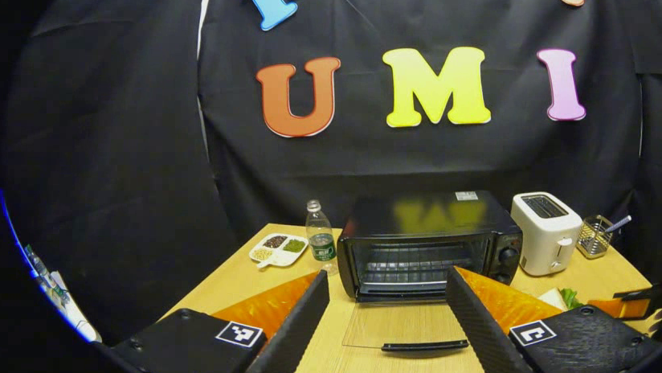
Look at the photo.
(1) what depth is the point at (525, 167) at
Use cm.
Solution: 67.9 cm
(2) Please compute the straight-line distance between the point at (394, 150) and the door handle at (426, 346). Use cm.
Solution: 67.3 cm
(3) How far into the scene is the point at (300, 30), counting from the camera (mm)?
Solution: 767 mm
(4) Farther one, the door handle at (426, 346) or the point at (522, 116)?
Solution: The point at (522, 116)
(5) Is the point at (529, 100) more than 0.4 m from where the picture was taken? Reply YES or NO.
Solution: YES
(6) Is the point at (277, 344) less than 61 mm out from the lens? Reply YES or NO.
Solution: NO
